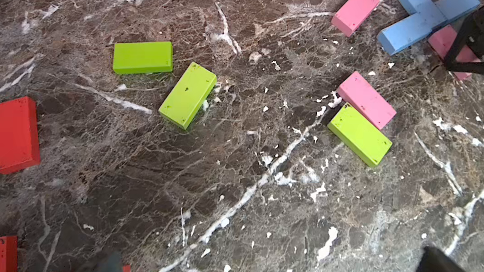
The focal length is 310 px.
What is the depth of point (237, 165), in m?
0.304
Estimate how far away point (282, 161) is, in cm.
31.0
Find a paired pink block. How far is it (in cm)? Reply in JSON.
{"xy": [347, 20], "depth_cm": 36.8}
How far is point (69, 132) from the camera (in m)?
0.298
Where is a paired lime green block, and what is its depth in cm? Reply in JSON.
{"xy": [143, 58], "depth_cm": 32.1}
